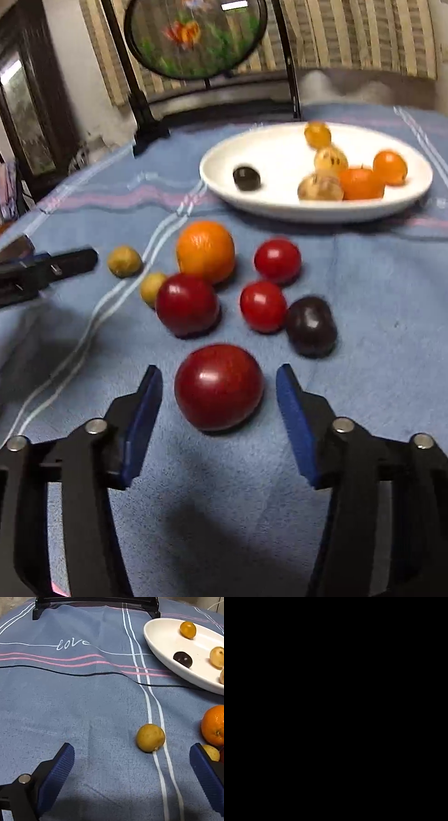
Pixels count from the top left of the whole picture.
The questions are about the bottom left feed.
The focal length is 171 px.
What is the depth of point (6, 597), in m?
0.825
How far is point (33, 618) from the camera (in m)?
0.355
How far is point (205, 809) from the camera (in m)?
0.120
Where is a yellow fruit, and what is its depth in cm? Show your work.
Position in the image: (149, 737)
Opposite edges: (143, 751), (156, 725)
Span in the image = sqrt((156 - 143)^2 + (751 - 725)^2) = 29 px
True span: about 2.8 cm
Depth = focal length * true span / span in the image = 171 * 2.8 / 29 = 16.5 cm
